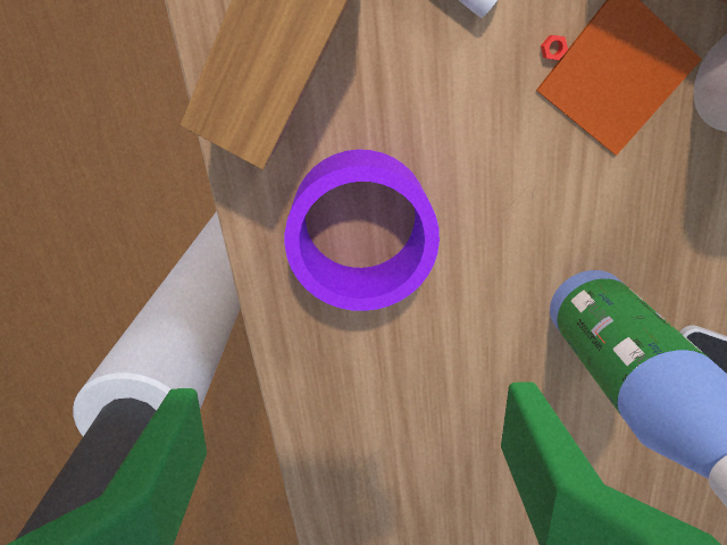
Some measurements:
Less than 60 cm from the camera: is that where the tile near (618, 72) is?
Yes
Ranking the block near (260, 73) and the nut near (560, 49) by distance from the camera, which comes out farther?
The nut
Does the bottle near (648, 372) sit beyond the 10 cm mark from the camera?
Yes
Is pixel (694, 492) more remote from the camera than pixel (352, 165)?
Yes
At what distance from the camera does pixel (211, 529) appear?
179.0 cm
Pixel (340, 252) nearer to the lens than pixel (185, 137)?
Yes
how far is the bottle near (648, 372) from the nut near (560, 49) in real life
19.5 cm
